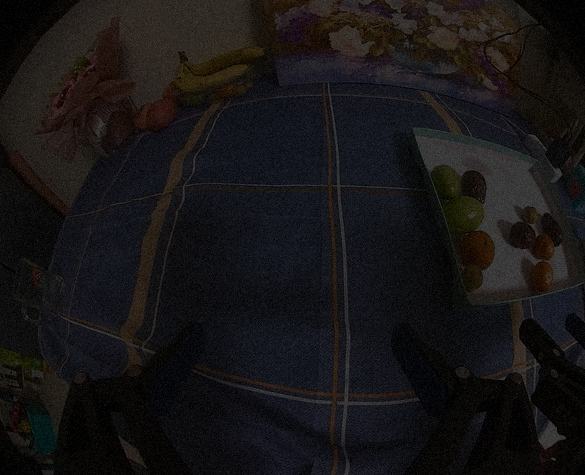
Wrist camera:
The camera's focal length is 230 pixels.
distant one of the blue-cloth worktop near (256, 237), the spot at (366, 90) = The spot at (366, 90)
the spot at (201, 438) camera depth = 5.8 inches
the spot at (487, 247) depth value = 6.1 inches
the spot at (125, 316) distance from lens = 8.2 inches
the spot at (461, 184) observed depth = 8.3 inches
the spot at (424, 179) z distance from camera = 8.6 inches
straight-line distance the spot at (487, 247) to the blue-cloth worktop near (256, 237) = 9.2 inches
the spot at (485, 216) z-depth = 7.8 inches
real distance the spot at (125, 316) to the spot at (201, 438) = 6.5 inches
